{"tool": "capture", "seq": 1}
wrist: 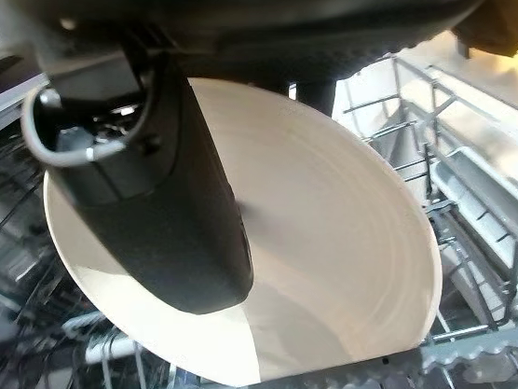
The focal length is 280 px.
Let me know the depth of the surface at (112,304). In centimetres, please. 19.1 centimetres
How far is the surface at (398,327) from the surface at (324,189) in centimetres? 8.5 centimetres
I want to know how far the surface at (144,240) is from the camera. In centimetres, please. 6.4 centimetres
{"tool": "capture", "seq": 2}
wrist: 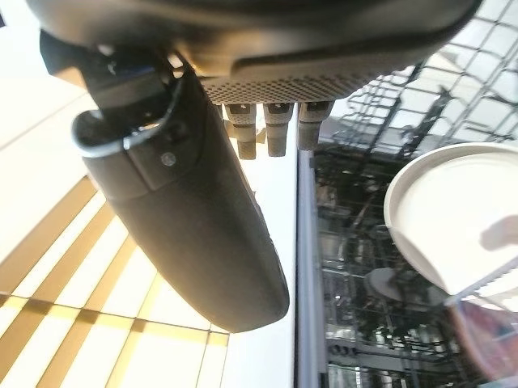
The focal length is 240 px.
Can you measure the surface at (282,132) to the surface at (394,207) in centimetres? 28.5 centimetres
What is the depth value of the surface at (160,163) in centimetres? 5.2 centimetres
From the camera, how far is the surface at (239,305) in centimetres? 8.0 centimetres
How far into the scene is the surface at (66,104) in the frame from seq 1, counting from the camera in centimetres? 5.4 centimetres
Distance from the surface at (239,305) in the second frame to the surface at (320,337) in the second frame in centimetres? 20.3 centimetres
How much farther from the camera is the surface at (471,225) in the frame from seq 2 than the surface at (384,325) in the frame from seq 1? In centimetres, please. 16.4 centimetres
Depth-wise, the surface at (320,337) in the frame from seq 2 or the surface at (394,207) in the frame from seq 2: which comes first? The surface at (320,337) in the frame from seq 2
